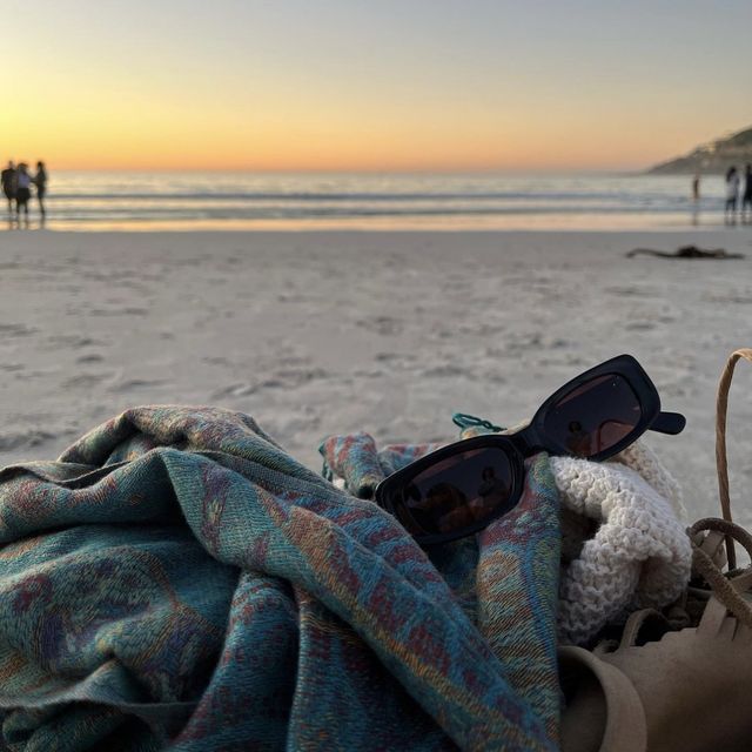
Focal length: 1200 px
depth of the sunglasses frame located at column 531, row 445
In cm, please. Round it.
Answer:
That's 57 centimetres.
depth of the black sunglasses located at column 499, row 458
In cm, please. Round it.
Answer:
That's 55 centimetres.
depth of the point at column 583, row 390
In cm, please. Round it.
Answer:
That's 59 centimetres.
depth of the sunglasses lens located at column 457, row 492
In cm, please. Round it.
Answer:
That's 55 centimetres.
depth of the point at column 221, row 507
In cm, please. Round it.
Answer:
That's 48 centimetres.
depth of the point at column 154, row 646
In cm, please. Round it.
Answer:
That's 45 centimetres.
